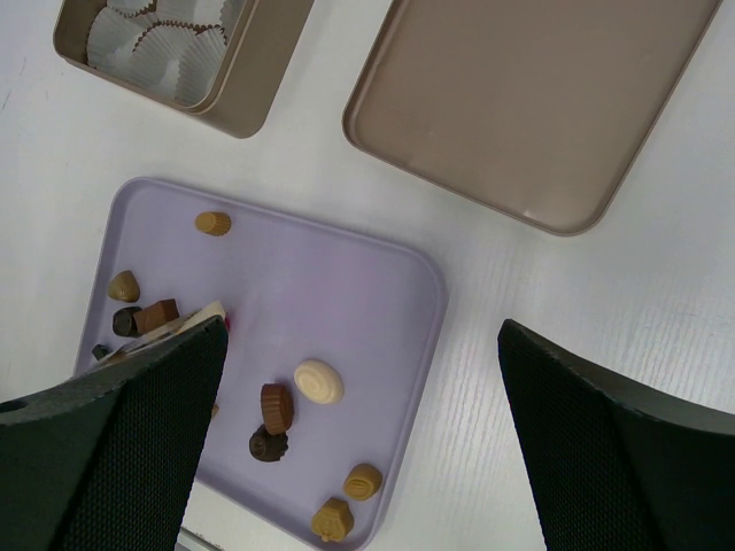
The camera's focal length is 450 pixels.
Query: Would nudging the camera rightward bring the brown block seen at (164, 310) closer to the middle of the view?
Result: no
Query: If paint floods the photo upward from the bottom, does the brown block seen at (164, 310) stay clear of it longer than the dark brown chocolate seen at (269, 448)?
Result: yes
